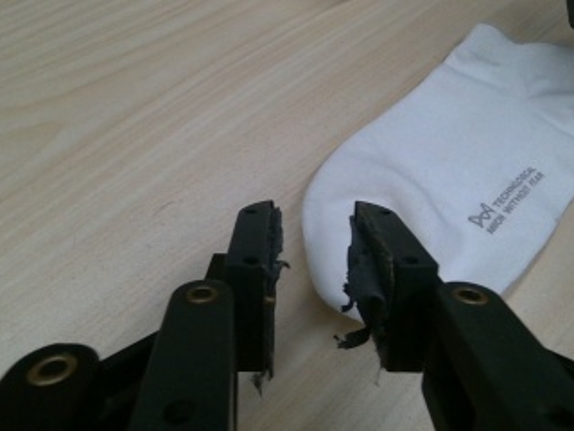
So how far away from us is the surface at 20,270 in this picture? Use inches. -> ~5 in.
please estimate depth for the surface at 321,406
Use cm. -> ~12 cm.
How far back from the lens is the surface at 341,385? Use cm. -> ~12 cm.
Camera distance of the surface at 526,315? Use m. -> ~0.14 m.
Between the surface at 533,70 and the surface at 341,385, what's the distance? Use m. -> ~0.18 m.
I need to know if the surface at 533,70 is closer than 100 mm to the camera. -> Nope.
